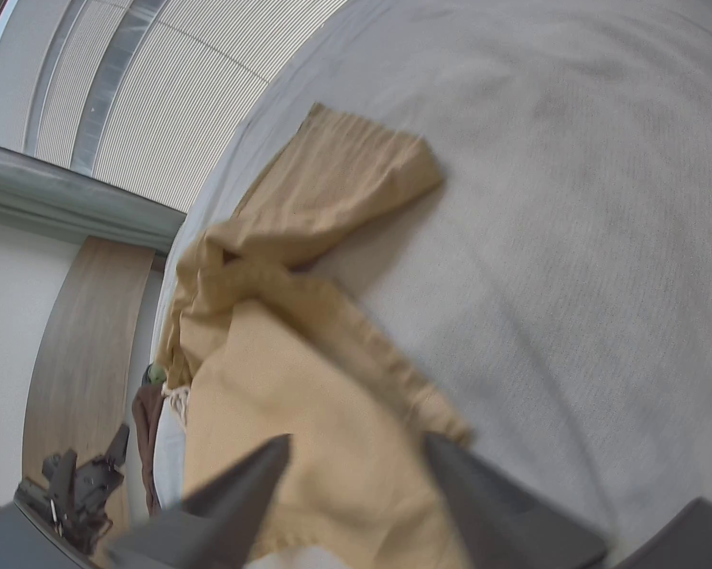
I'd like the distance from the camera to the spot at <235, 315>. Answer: It's 17.0 centimeters away.
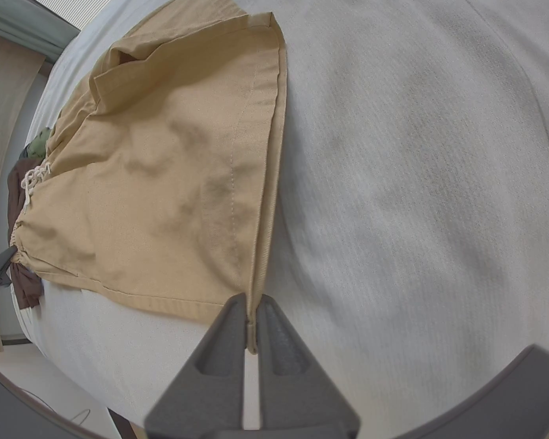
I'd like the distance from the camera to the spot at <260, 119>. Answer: It's 12.0 centimeters away.
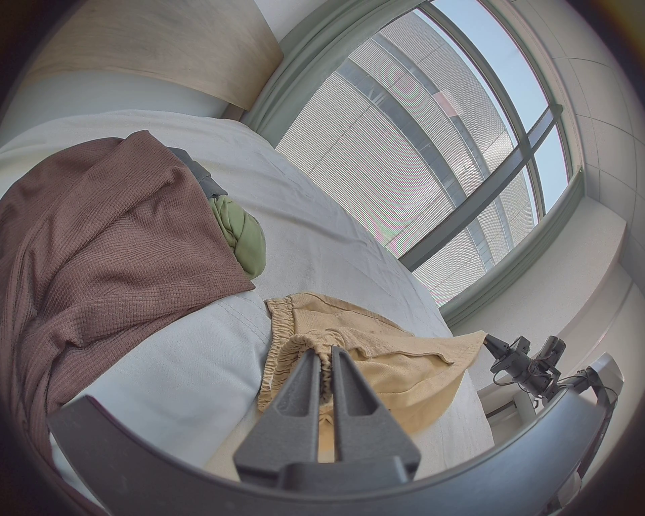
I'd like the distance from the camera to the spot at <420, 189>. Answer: It's 109.6 centimeters away.
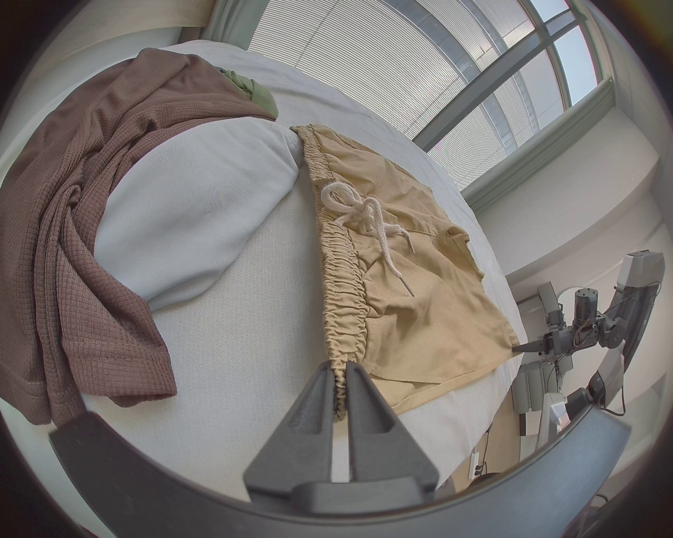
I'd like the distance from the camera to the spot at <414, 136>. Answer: It's 114.4 centimeters away.
